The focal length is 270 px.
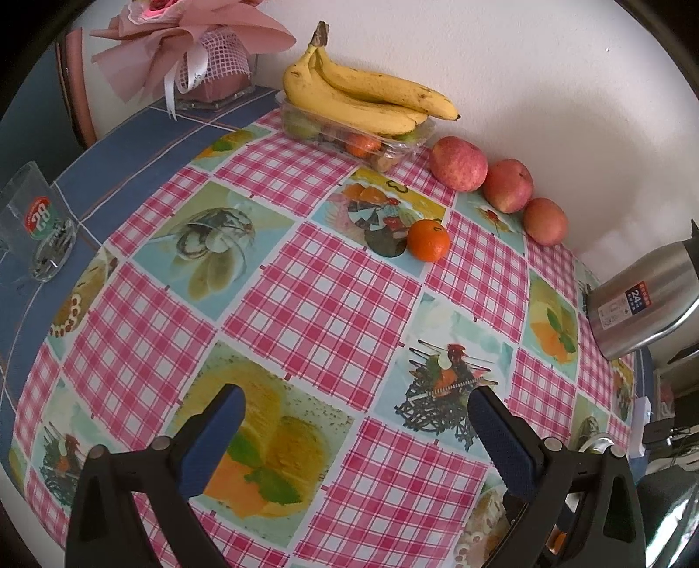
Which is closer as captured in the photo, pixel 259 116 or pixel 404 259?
pixel 404 259

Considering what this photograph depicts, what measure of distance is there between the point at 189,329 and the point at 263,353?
60 millimetres

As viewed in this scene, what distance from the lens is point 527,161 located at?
0.29 metres

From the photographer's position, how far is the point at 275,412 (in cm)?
16.4

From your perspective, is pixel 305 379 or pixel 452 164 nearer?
pixel 305 379

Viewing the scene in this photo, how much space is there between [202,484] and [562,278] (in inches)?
17.32

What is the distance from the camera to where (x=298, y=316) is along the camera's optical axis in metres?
0.20

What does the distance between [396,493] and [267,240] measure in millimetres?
224

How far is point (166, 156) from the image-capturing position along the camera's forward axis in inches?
9.02

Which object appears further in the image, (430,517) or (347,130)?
(347,130)

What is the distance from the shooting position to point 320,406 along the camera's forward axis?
17.3 centimetres

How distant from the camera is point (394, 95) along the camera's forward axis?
23.5cm

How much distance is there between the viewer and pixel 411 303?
0.730 ft

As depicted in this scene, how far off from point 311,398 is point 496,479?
0.582ft

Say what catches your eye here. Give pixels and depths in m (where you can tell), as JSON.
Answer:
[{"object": "tangerine", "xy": [428, 240], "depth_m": 0.218}, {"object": "glass", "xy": [39, 227]}, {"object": "pink bouquet", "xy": [192, 48]}]

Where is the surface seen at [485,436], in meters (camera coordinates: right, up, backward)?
(0.050, -0.050, -0.086)

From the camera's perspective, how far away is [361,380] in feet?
0.61

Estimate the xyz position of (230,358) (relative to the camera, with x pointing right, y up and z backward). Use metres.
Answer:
(-0.086, -0.035, -0.170)
